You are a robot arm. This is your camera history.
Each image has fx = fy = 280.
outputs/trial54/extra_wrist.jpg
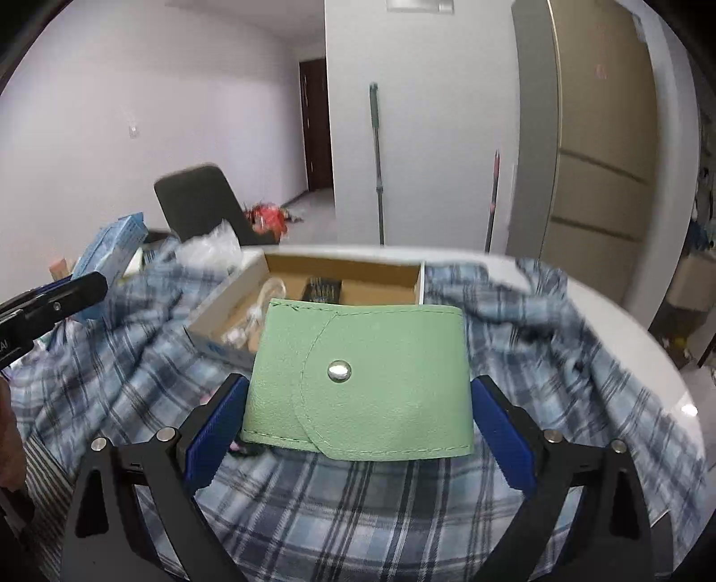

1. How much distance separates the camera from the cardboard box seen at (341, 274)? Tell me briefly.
Estimated at 38.1 cm.
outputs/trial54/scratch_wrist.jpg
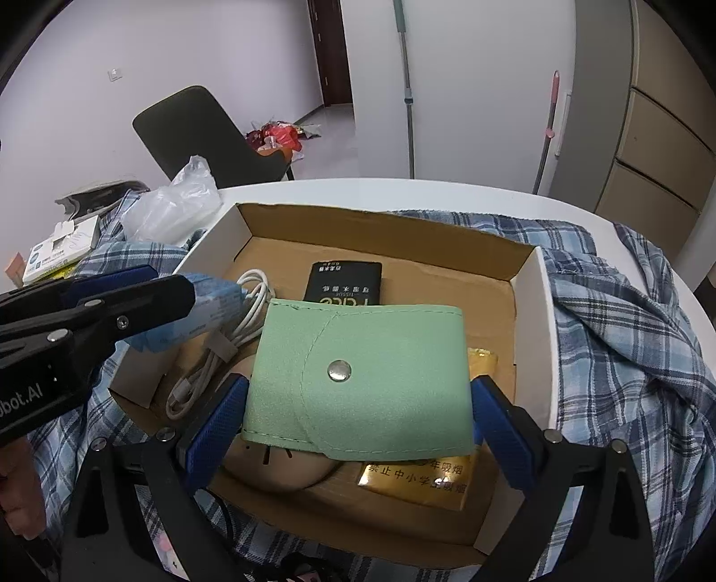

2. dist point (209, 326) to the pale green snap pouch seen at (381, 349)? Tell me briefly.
Around 9.1 cm, point to point.
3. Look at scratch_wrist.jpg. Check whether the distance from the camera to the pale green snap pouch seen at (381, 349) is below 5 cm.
Nope
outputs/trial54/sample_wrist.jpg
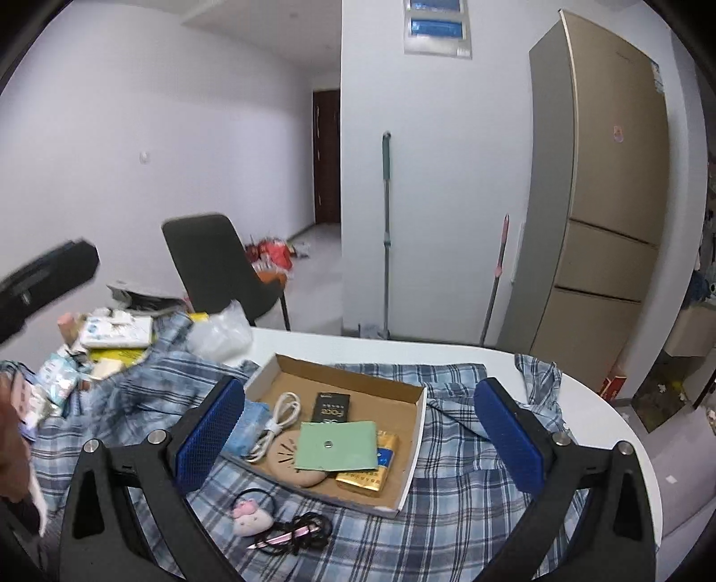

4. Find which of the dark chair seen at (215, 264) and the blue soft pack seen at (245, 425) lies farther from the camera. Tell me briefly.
The dark chair.
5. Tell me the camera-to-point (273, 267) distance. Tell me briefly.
That's 221.2 cm.
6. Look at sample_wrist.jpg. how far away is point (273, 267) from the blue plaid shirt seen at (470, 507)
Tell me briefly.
Roughly 220.9 cm in a straight line.
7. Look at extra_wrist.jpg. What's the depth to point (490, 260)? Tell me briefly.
It's roughly 45.5 cm from the lens.
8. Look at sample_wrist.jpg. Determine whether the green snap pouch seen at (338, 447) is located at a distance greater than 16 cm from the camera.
Yep
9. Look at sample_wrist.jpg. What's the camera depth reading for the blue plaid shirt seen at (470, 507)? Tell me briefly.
Depth: 22.1 cm.
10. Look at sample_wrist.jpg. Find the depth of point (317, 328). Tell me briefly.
The camera is 185.8 cm from point (317, 328).
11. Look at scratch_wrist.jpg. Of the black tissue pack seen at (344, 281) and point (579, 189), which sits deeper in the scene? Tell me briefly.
That's point (579, 189).
